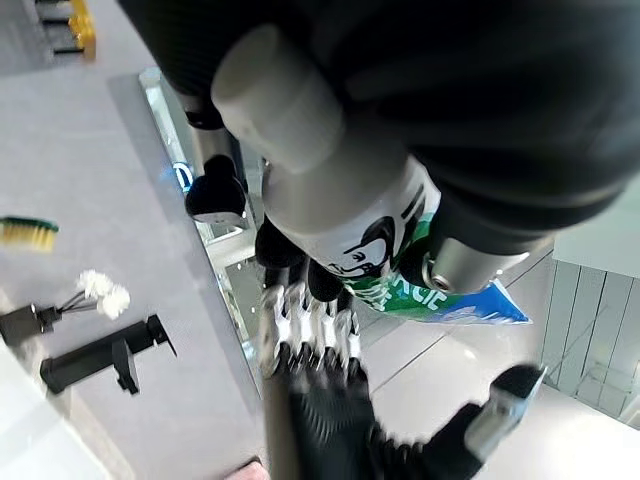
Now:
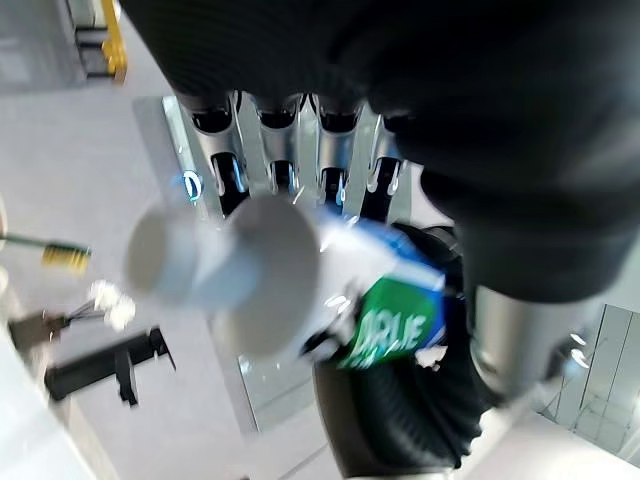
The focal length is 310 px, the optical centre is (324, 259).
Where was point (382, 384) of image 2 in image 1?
hidden
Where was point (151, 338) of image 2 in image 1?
[149, 325]
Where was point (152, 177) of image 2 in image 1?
[134, 160]
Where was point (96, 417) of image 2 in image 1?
[99, 407]
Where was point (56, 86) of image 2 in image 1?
[25, 67]
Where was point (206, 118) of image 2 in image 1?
on the gripper
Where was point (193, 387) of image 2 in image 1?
[195, 373]
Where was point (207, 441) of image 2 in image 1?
[213, 424]
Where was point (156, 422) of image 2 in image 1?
[160, 408]
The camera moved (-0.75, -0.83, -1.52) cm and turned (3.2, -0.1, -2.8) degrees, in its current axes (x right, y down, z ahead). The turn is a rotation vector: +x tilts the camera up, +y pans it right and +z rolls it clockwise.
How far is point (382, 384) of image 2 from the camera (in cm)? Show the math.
Match in image 1: hidden, so can't triangulate
Estimated depth ≈ 15.7 cm
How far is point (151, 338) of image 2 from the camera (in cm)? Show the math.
Match in image 1: (149, 325)
Lens distortion: small
With the camera's turn undone = (149, 325) rotated by (-3.2, 0.1, 2.8) degrees = (144, 334)
Parallax in x = 144 - 151 = -7 px, too small to triangulate
Estimated depth ≈ 54.5 cm
